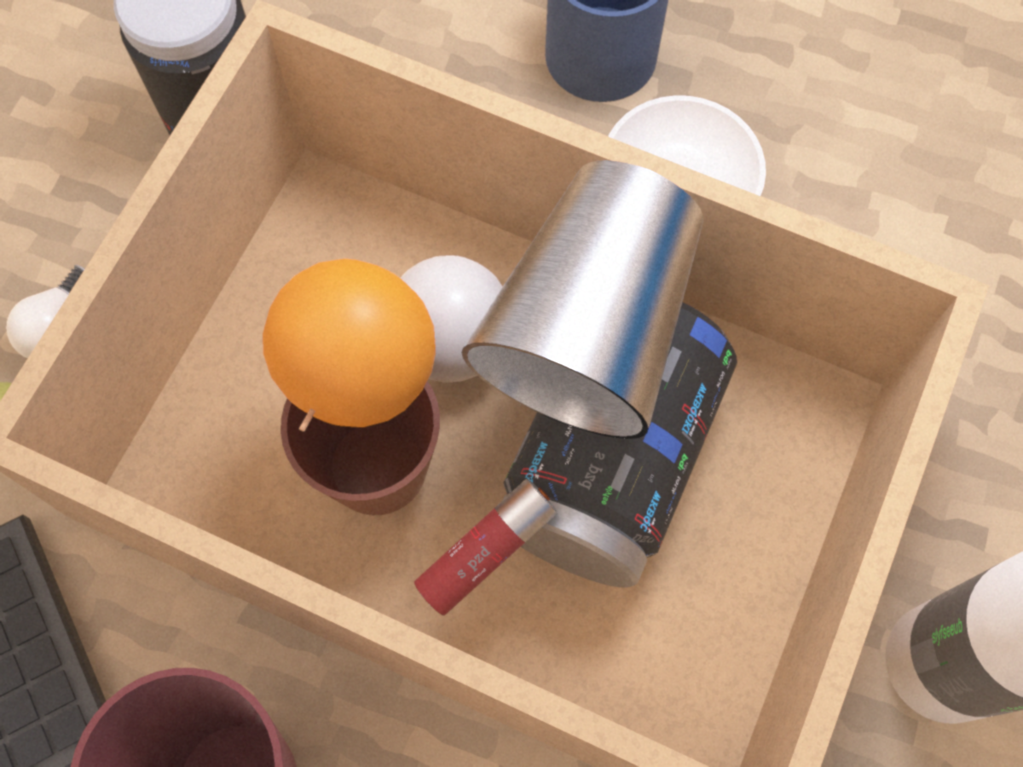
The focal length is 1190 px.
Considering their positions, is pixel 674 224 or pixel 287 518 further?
pixel 287 518

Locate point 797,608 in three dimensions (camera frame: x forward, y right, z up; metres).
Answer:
(0.609, 0.147, -0.115)

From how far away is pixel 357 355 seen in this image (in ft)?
1.642

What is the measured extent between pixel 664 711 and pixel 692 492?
11.4 cm

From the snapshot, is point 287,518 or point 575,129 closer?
point 575,129

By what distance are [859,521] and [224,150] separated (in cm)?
36.0

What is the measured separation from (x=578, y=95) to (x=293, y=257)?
0.646 feet

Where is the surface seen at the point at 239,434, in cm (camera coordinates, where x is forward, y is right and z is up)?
(64.1, -14.6, -2.7)

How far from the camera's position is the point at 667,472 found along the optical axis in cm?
56.2

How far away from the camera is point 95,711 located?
0.581 meters

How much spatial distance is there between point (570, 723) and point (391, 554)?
17.3 cm

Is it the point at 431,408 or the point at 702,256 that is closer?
the point at 431,408

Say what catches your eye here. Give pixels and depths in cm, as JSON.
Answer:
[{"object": "battery", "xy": [485, 547], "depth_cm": 52.9}]

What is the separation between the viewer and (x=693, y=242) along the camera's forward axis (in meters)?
0.527

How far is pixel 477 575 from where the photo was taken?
1.744ft

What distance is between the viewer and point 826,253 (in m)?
0.556

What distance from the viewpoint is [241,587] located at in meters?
0.539

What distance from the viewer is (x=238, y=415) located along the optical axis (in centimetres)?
64.5
